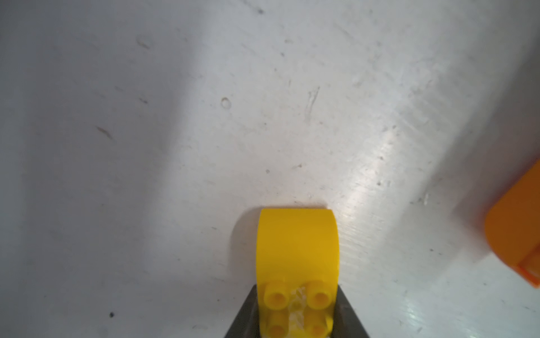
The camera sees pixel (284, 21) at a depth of 0.061 metres.
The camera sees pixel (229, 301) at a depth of 0.101 metres.
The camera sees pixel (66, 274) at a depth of 0.090 metres.
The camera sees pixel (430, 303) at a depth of 0.108 metres.
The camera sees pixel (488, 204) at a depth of 0.088 metres.
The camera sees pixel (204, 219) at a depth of 0.084 metres.
